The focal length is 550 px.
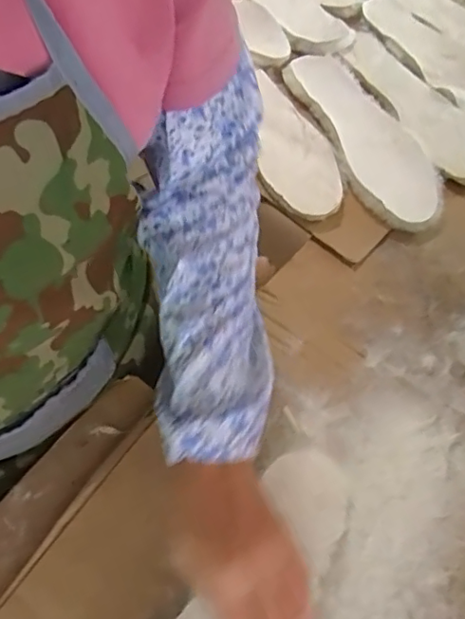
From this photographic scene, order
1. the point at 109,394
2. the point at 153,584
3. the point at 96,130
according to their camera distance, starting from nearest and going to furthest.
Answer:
the point at 96,130
the point at 153,584
the point at 109,394

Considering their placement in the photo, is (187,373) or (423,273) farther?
(423,273)

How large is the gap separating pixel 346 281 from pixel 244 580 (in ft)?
1.187

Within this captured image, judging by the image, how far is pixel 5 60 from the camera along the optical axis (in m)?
0.202

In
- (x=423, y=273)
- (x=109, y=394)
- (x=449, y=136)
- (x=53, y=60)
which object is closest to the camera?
(x=53, y=60)

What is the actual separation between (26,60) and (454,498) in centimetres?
45.4

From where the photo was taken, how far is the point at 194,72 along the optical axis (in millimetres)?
294

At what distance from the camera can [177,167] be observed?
1.115 ft

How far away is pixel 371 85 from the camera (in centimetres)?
72.2

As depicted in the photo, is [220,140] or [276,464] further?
[276,464]

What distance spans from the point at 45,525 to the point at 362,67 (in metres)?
0.670

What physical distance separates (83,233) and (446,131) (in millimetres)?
590

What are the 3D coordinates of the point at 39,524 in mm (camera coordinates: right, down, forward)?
(-158, 176, 455)

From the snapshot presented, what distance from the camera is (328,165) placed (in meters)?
0.652

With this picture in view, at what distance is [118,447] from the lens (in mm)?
466

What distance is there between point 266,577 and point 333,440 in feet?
0.567

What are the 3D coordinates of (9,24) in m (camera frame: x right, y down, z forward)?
(-0.080, -0.103, 0.196)

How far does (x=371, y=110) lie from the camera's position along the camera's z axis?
27.60 inches

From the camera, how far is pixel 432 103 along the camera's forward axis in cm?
72.9

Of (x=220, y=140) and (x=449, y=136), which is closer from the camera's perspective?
(x=220, y=140)

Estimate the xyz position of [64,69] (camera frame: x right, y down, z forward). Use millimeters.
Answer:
(-67, -96, 216)

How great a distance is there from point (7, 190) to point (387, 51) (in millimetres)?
689

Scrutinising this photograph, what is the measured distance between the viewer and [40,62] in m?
0.211
